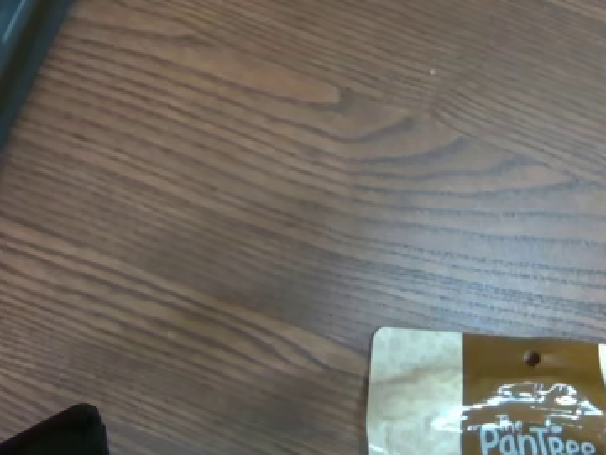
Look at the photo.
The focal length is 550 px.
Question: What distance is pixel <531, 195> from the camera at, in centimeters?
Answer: 27.0cm

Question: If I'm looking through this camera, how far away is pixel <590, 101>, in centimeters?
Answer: 27.5cm

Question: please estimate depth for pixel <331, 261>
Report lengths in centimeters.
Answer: 27.4cm

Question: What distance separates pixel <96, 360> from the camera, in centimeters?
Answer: 27.7cm

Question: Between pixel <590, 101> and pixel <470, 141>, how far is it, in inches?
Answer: 2.8in

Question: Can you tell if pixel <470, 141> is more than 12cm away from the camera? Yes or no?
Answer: Yes

